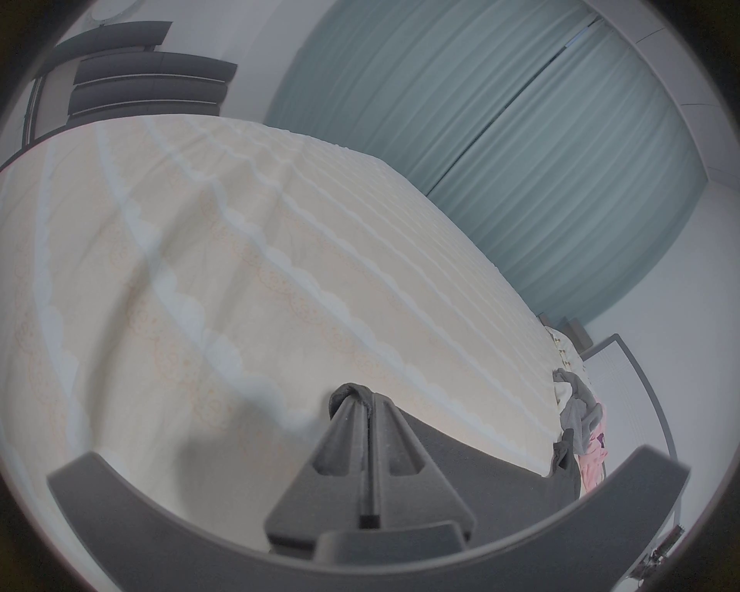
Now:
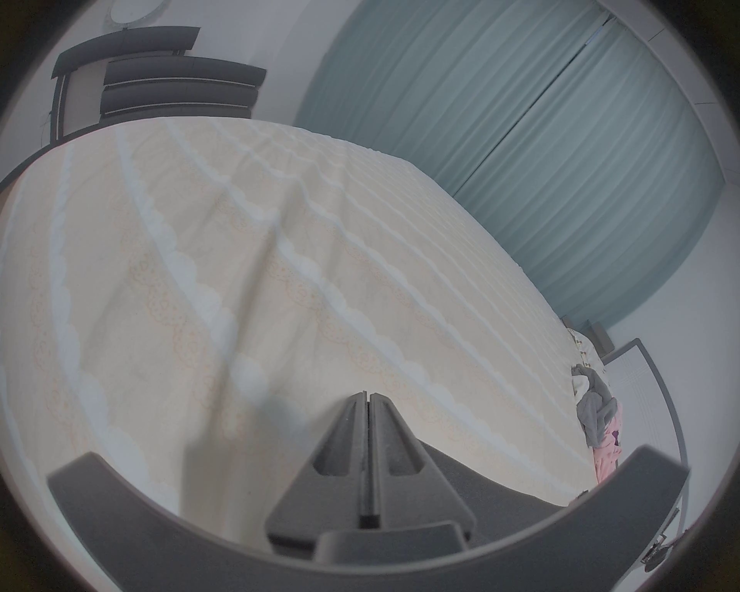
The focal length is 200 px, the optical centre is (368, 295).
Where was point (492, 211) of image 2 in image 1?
[467, 210]
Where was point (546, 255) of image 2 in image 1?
[523, 254]
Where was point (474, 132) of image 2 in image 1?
[449, 129]
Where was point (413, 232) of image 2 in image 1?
[372, 238]
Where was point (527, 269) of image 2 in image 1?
[504, 268]
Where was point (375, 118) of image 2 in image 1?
[347, 116]
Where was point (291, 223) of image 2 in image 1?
[187, 241]
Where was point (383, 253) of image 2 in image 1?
[321, 270]
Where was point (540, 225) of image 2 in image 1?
[516, 223]
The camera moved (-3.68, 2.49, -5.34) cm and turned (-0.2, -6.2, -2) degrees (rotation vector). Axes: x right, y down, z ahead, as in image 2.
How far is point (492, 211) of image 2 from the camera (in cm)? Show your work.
Match in image 1: (467, 210)
Lens distortion: too large to triangulate
Estimated depth ≈ 118.3 cm
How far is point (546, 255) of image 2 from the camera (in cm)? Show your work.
Match in image 1: (523, 254)
Lens distortion: too large to triangulate
Estimated depth ≈ 110.6 cm
